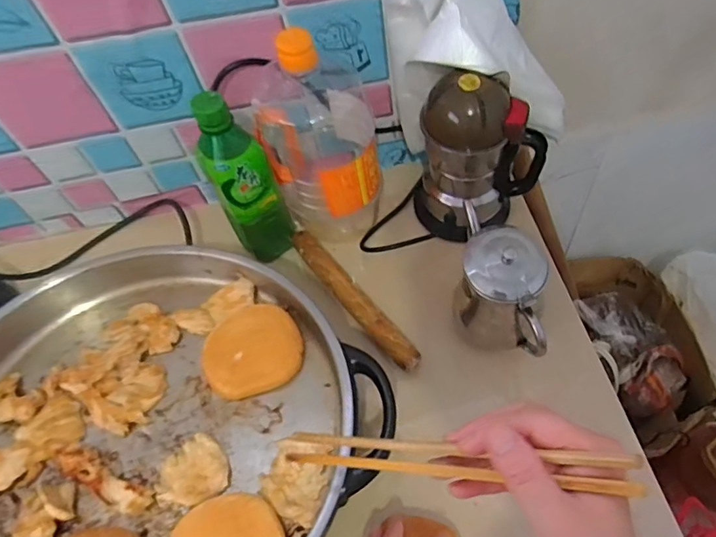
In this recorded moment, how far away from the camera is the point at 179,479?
469mm

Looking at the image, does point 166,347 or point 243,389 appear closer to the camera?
point 243,389

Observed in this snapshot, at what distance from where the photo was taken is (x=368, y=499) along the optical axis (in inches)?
19.55

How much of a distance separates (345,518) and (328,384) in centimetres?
13.2

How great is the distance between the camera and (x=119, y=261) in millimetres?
557

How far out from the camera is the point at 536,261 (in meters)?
0.487

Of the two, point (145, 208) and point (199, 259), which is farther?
point (145, 208)

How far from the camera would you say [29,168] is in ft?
2.151

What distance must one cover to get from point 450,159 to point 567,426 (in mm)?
374

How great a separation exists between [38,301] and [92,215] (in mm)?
192

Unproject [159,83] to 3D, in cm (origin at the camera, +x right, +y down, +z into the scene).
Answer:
(-19.6, -18.6, 59.3)

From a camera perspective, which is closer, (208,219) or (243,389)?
(243,389)

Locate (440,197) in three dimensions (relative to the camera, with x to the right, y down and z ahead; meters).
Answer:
(0.107, -0.087, 0.647)

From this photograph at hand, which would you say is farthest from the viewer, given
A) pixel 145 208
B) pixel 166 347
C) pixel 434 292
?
pixel 145 208

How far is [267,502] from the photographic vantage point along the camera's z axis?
1.447ft

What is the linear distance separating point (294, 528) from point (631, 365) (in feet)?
2.723

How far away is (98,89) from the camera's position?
58.5cm

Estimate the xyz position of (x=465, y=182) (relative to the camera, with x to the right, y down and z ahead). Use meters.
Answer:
(0.131, -0.100, 0.611)

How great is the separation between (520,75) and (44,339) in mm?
558

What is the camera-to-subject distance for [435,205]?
0.651 meters

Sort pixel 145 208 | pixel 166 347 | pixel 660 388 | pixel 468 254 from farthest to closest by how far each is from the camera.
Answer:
pixel 660 388, pixel 145 208, pixel 166 347, pixel 468 254

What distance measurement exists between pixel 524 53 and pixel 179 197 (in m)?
0.470

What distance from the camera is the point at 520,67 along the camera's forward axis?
569 millimetres
